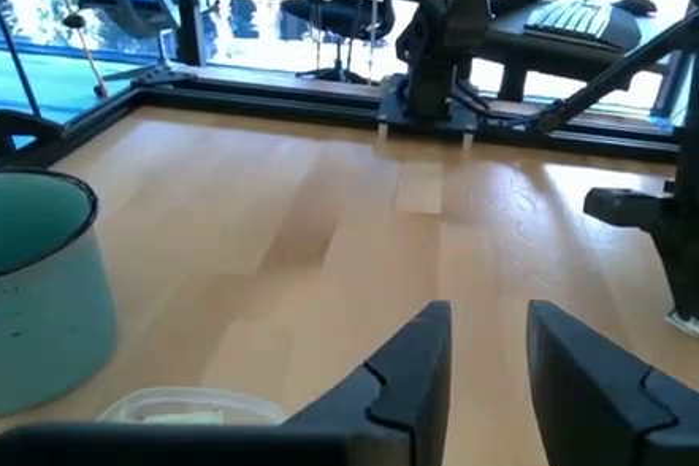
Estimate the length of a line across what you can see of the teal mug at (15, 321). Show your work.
Physical size ≈ 13.5 cm
Opposite edges: (15, 170), (15, 411)
Size in the image = 411 - 170 = 241 px
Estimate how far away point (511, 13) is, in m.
1.040
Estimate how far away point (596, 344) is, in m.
0.083
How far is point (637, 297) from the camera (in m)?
0.417
